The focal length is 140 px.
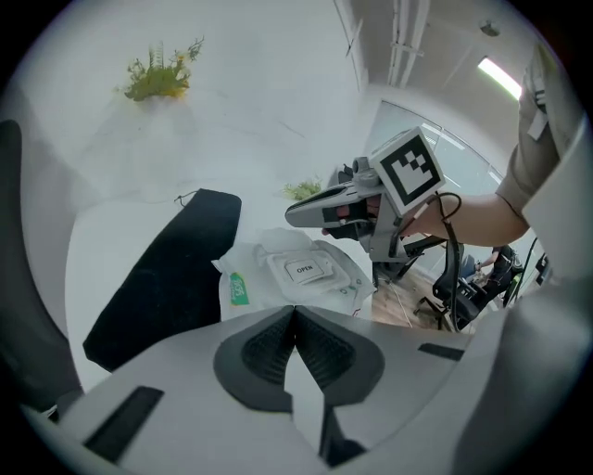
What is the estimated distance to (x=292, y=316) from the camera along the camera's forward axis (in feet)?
0.313

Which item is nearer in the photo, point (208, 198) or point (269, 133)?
point (208, 198)

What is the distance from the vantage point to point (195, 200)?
0.247 m

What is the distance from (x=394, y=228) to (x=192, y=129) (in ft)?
1.706

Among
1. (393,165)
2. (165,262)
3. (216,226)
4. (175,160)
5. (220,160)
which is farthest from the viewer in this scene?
(220,160)

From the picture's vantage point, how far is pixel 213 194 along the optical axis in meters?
0.279

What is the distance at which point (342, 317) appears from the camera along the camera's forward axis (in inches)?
3.21

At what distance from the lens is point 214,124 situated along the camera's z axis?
12.92 inches

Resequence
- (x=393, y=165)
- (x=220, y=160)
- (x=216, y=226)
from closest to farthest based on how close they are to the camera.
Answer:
(x=393, y=165) → (x=216, y=226) → (x=220, y=160)

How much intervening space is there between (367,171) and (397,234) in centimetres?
9.1

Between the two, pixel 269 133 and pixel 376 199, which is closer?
pixel 376 199

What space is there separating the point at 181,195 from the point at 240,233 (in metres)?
0.216

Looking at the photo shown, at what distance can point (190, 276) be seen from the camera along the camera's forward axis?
13.6cm

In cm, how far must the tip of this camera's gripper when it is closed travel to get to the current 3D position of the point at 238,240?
17.1

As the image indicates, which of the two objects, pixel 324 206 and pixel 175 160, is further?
pixel 175 160

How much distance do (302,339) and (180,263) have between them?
161mm

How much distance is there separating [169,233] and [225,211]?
0.365ft

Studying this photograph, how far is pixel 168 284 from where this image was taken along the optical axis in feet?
0.381

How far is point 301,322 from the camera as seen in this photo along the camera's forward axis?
0.300 feet

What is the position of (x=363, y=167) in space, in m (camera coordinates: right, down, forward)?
(0.088, -0.090, 0.159)

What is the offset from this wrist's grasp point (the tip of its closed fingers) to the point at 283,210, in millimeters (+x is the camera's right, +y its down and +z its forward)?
(-43, -132, 296)

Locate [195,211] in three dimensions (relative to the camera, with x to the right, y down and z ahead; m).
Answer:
(-0.184, -0.048, 0.226)

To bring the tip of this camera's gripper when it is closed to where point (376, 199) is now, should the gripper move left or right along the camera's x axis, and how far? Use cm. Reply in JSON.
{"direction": "right", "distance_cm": 8.3}

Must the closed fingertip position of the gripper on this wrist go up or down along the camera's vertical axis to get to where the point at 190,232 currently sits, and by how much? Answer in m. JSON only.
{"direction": "up", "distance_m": 0.060}

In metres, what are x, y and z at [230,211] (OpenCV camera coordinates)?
(-0.130, -0.052, 0.265)

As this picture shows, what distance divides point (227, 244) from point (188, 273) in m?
0.077

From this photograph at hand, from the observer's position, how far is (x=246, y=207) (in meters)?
0.345
